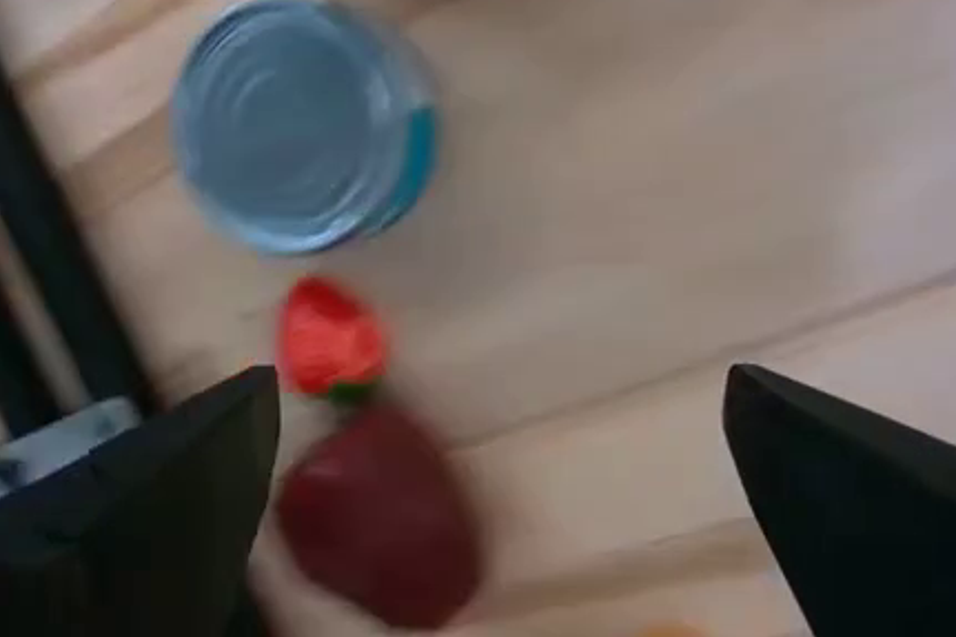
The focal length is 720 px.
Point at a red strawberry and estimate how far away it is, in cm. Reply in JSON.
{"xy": [373, 504], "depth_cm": 23.6}
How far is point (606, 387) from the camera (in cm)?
24.8
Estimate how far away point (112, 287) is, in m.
0.306
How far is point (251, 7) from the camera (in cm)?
22.6
